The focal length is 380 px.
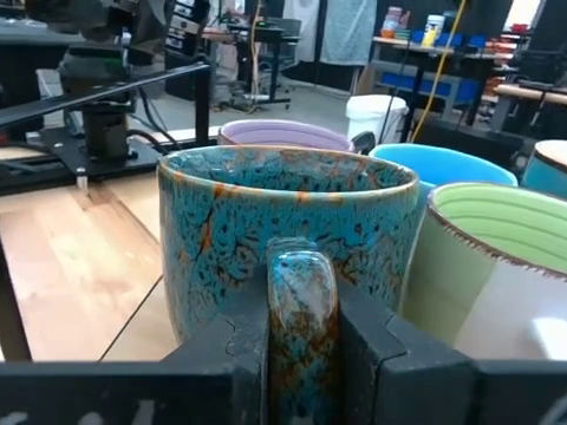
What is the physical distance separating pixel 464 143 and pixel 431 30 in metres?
0.930

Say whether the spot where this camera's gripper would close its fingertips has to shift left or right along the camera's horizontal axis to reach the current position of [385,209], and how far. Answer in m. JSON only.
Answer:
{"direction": "right", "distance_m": 0.028}

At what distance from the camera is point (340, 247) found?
11.9 cm

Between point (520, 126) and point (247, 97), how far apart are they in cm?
323.3

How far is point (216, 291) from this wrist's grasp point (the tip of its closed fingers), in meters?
0.030

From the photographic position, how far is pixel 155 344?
0.696ft

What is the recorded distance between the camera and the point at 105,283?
318 millimetres

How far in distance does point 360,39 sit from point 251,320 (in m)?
6.920

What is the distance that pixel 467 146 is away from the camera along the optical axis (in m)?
2.392

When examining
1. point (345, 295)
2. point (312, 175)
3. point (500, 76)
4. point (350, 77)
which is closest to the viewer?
point (345, 295)

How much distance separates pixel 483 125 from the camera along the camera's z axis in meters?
2.875

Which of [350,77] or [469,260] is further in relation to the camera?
[350,77]

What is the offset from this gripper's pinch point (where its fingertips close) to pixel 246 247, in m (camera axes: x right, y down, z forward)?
(-0.016, -0.008, 0.009)

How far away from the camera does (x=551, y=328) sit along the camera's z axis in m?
0.129

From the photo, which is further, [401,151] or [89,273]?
[89,273]

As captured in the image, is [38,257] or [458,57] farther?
[458,57]

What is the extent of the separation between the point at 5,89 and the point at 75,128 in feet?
0.895

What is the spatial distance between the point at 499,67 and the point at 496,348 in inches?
126.75

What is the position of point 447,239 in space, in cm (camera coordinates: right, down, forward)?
(6.1, 1.0, 14.6)

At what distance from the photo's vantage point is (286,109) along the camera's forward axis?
491.7 centimetres

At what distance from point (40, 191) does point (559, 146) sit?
1.665 ft

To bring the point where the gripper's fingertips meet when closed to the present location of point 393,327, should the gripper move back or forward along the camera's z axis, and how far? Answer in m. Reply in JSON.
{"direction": "back", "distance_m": 0.040}

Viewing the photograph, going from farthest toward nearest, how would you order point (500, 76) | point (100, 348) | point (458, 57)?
point (500, 76)
point (458, 57)
point (100, 348)

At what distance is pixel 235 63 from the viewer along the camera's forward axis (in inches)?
199.84

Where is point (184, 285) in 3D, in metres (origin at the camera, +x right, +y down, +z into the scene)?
(-0.034, 0.025, 0.131)

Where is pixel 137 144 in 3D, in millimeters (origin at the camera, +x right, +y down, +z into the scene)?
(-219, -102, 562)

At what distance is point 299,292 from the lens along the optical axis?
0.268 ft
